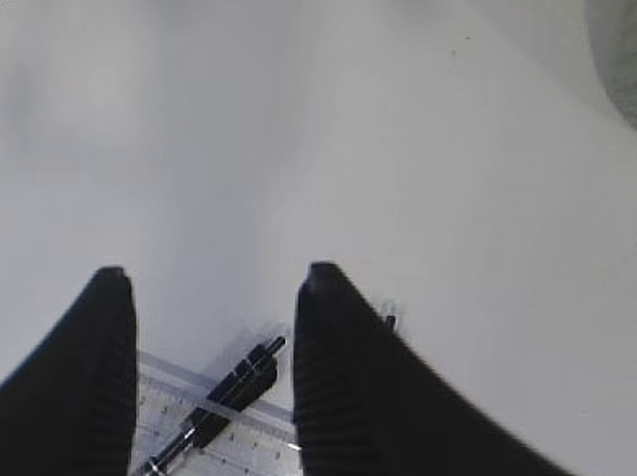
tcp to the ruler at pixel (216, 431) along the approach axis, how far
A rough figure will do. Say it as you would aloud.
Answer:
six inches
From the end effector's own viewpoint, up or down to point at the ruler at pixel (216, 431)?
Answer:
down
